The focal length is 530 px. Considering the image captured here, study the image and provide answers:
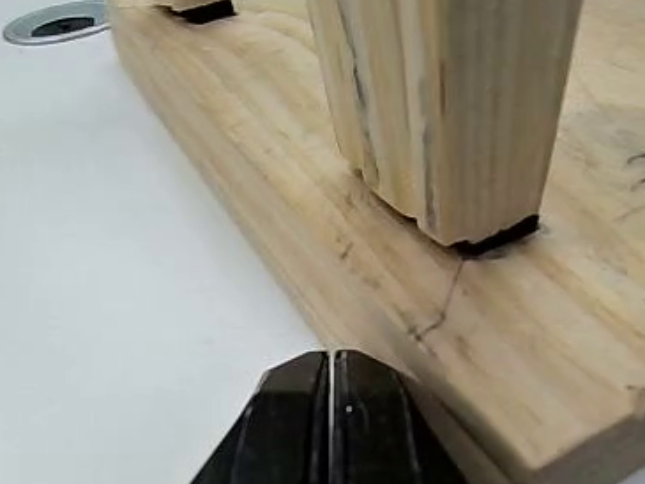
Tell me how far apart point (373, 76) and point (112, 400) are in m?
0.087

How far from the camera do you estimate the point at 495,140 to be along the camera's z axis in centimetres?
8.2

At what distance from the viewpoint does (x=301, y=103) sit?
0.483 ft

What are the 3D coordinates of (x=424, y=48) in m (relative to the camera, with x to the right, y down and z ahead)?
(0.014, -0.026, 0.078)

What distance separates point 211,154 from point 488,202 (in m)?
0.095

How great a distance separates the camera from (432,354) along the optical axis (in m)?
0.077

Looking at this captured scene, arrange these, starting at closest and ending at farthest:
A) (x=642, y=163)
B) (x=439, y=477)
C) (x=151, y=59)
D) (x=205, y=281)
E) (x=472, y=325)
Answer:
(x=439, y=477), (x=472, y=325), (x=642, y=163), (x=205, y=281), (x=151, y=59)

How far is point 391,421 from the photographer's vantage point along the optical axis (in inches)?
2.69

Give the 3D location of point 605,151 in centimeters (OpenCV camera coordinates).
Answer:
(5.9, -1.9, 11.6)

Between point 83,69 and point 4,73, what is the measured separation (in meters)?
0.032

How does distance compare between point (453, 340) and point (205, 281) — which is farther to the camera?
point (205, 281)

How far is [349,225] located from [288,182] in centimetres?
2.0

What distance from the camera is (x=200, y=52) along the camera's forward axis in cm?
18.2

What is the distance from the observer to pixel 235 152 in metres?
0.135

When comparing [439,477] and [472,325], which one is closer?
[439,477]

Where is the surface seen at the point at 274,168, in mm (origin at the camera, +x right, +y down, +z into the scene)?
(-10, -16, 123)

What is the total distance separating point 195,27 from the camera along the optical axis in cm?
20.1

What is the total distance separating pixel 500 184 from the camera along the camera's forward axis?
8.7cm

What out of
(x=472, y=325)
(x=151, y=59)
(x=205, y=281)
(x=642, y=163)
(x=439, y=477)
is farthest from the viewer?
(x=151, y=59)

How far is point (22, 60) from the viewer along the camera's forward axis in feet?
0.871

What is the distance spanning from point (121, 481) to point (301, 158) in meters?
0.079

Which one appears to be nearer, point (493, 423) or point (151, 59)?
point (493, 423)

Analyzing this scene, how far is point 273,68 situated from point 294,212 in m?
0.072
